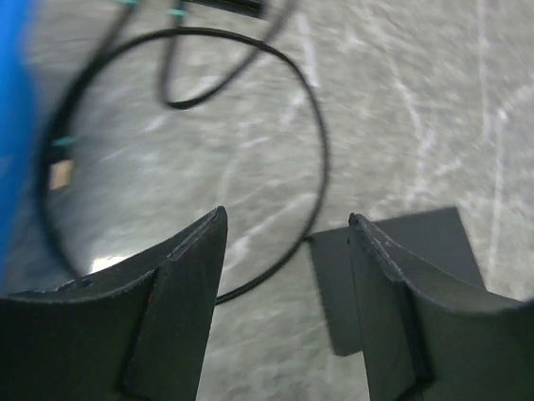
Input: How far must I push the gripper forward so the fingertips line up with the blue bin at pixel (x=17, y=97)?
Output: 71 mm
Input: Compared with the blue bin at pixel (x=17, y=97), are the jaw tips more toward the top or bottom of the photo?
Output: Bottom
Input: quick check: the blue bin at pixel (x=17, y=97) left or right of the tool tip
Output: Left
